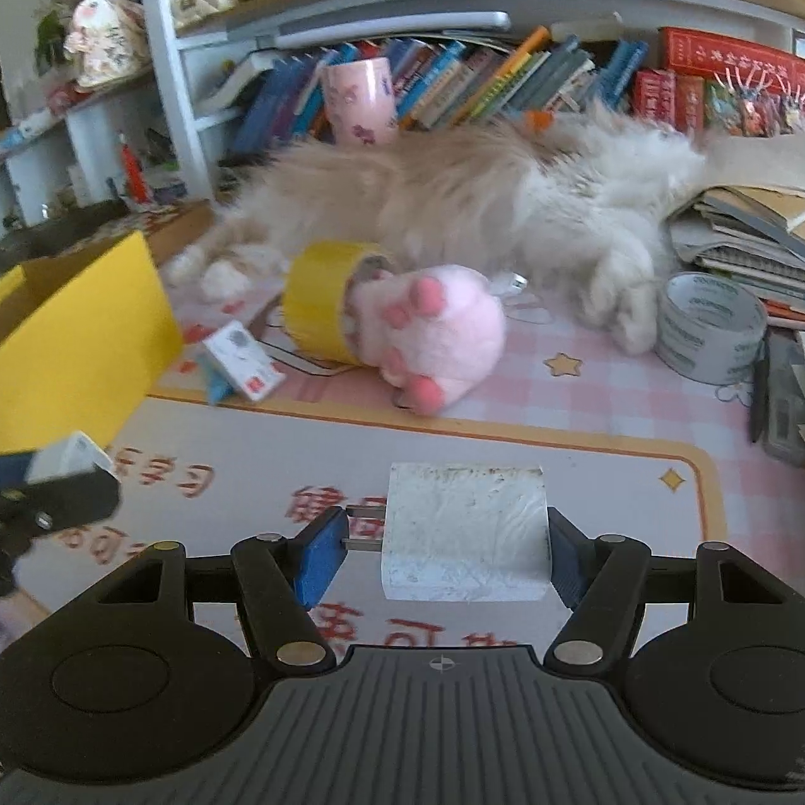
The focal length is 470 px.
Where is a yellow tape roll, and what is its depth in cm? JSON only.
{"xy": [317, 279], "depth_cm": 26.8}
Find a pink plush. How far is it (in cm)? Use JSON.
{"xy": [429, 327], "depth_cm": 25.2}
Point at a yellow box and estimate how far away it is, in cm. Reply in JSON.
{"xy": [65, 345], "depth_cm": 24.1}
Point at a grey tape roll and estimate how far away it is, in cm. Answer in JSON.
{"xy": [699, 302], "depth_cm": 30.4}
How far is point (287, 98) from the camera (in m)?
0.56
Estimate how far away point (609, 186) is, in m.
0.34
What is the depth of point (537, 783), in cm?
3.6
